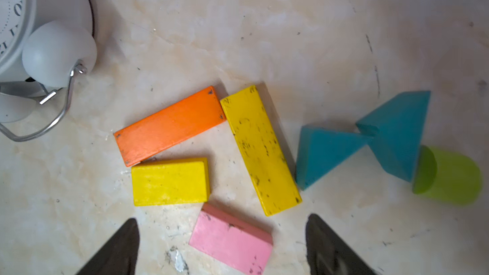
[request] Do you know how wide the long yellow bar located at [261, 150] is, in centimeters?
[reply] 2.9 centimeters
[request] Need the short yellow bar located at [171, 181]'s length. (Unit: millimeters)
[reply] 63 millimeters
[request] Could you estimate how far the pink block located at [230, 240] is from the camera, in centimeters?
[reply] 17.2 centimeters
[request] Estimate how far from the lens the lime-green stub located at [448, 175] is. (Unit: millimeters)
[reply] 155 millimeters
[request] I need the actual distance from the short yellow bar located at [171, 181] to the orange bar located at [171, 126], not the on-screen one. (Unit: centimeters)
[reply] 4.0 centimeters
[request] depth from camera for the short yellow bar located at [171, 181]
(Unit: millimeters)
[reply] 177 millimeters
